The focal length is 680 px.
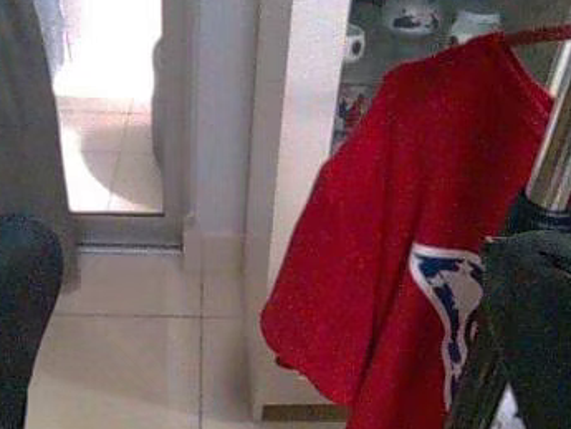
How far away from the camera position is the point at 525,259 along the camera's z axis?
0.093 meters

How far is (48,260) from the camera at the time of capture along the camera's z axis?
0.091 metres

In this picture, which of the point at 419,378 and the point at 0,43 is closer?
the point at 419,378

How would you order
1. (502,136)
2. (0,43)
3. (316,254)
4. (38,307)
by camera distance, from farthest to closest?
1. (0,43)
2. (316,254)
3. (502,136)
4. (38,307)

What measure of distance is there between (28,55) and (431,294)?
75.6 centimetres

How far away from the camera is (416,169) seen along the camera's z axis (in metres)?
0.382

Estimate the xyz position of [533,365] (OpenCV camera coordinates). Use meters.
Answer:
(0.032, 0.020, 0.090)

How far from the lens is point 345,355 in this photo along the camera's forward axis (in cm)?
46.4

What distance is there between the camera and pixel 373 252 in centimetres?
42.5

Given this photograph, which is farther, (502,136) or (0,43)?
(0,43)

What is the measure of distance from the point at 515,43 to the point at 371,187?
12.0cm

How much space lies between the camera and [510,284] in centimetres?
9.6

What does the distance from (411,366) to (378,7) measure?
0.596 metres

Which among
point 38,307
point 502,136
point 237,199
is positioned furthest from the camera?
point 237,199

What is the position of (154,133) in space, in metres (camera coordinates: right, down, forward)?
(-0.254, -0.157, 1.277)

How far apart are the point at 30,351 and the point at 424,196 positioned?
0.323 meters

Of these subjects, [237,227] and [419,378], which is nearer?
[419,378]

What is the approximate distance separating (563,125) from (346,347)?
9.43 inches

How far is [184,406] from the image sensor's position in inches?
41.69

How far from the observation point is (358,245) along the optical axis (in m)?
0.427

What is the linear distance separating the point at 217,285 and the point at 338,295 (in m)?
0.863

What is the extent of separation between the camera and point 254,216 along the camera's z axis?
1025 millimetres

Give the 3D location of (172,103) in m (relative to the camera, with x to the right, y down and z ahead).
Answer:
(-0.206, -0.202, 1.205)
